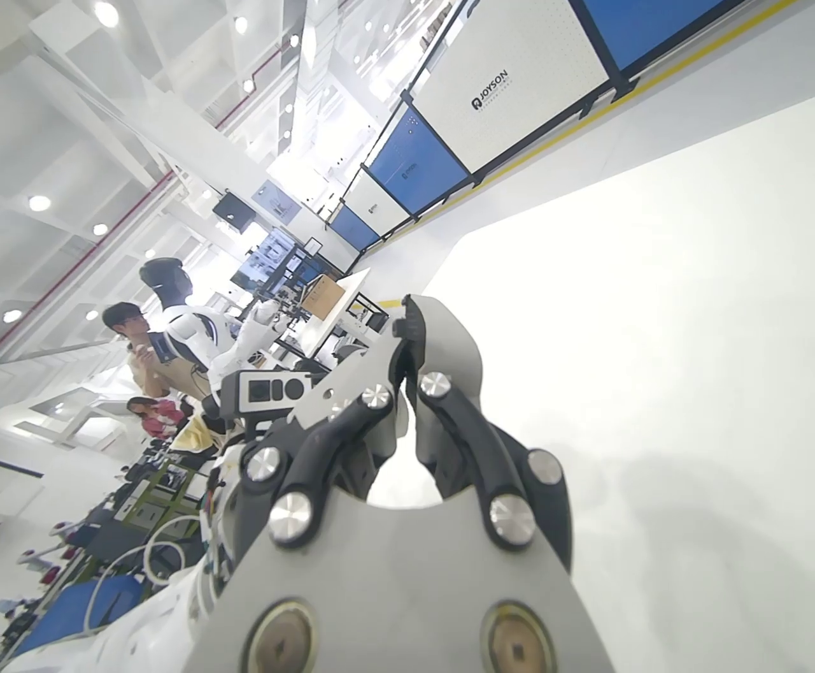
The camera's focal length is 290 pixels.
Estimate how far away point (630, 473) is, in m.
0.193
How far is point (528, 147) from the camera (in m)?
2.392
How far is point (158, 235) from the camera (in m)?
4.606
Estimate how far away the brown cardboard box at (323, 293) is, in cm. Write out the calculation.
Real span ≈ 23.2 cm
Edges: (311, 313), (332, 280)
Span in pixels = √((332 − 311)² + (313 − 280)²) = 39 px
Distance = focal length × real span / span in pixels = 290 × 23.2 / 39 = 172.5 cm
